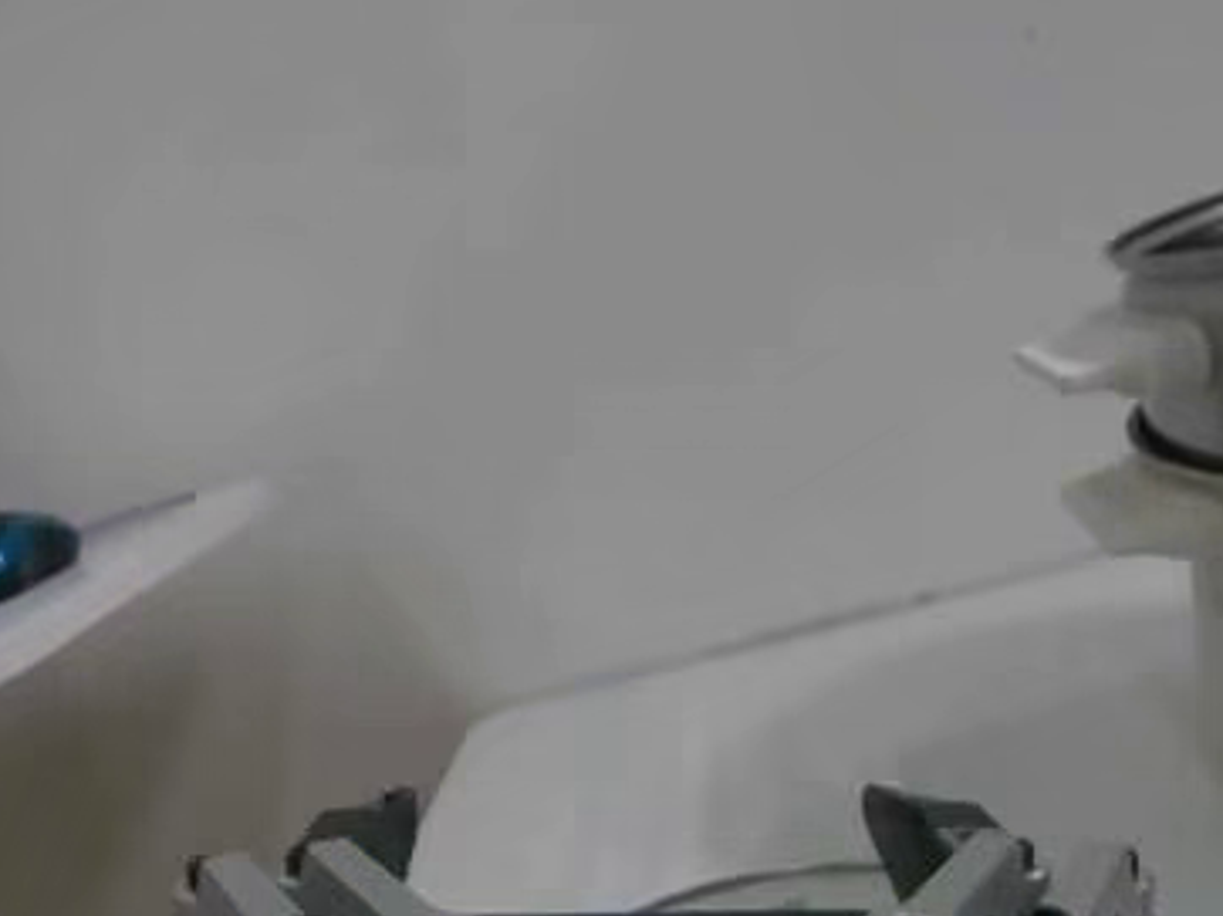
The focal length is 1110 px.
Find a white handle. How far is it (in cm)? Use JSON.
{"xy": [1133, 353], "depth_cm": 36.6}
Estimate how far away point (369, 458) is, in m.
0.752
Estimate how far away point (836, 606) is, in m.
0.745
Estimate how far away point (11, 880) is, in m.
0.865
